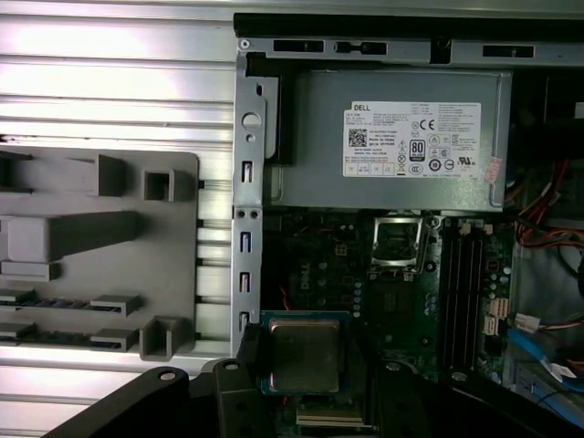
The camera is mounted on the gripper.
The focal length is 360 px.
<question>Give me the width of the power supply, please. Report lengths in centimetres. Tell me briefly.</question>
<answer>Approximately 7.9cm.</answer>
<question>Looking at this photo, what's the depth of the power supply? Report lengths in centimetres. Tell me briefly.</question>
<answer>20.6cm or so.</answer>
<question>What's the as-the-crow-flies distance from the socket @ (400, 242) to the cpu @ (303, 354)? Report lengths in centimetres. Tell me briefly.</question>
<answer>That's roughly 22.4cm.</answer>
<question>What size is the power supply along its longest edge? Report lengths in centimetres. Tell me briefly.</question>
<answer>About 12.1cm, I think.</answer>
